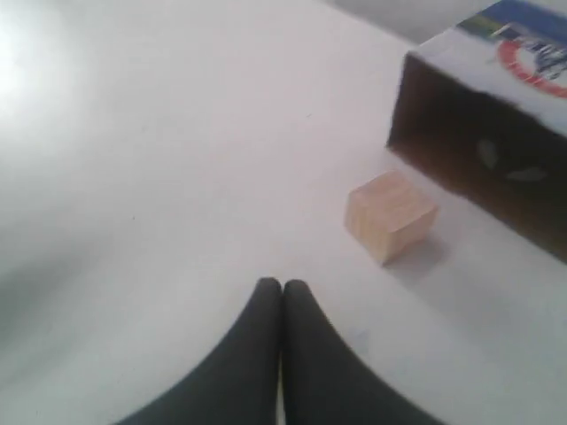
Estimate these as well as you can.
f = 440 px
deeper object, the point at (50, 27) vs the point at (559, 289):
The point at (50, 27).
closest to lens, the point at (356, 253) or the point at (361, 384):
The point at (361, 384).
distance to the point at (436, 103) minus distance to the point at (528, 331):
14.1 centimeters.
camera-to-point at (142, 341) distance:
39.0 centimeters.
